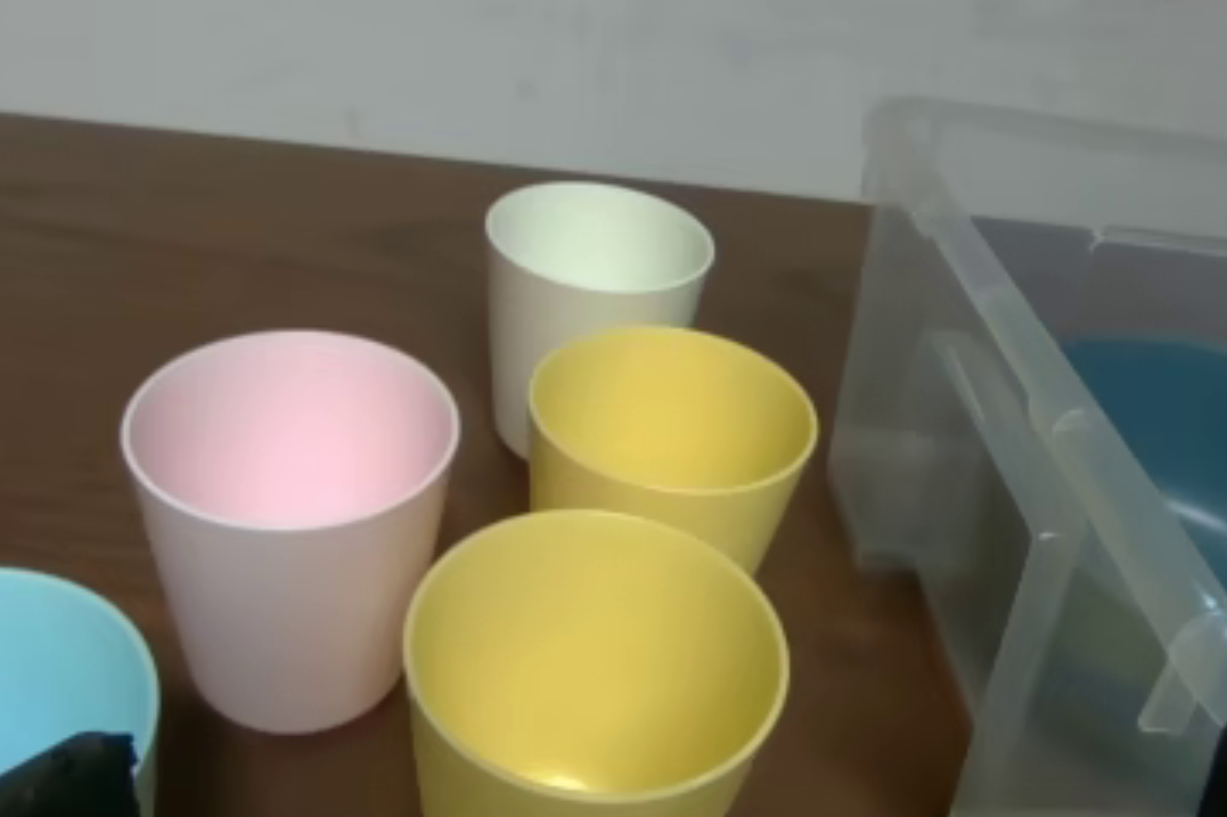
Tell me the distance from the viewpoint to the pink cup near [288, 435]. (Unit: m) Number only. 0.295
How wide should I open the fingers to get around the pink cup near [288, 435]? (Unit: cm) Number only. 6.8
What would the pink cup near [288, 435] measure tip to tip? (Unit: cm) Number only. 9.9
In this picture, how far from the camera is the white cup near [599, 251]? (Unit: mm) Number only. 390
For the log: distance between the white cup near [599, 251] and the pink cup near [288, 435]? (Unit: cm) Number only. 13.7
